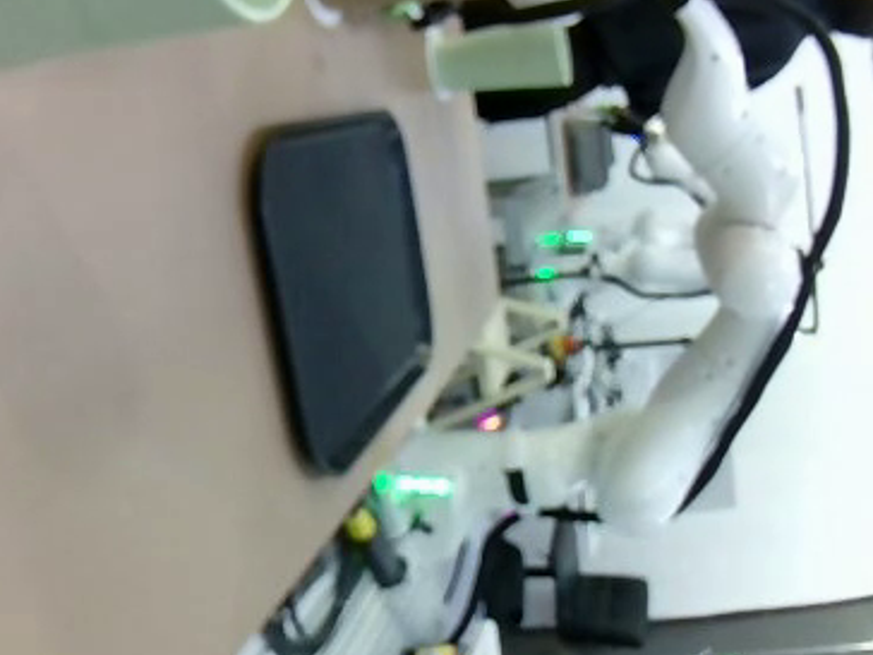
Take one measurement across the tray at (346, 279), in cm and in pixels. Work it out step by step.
Real size ≈ 26.4 cm
Edges: (318, 121), (369, 443)
Apparent size = √((369 − 318)² + (443 − 121)²) = 326 px
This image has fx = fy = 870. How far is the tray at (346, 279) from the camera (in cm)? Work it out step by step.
Distance from the camera = focal length × real size ÷ apparent size = 870 × 26.4 ÷ 326 = 70.5 cm
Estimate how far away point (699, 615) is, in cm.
405.8
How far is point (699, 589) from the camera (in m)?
4.021
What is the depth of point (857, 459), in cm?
374.3
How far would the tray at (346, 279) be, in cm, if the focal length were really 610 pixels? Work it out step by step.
Distance from the camera = focal length × real size ÷ apparent size = 610 × 26.4 ÷ 326 = 49.4 cm
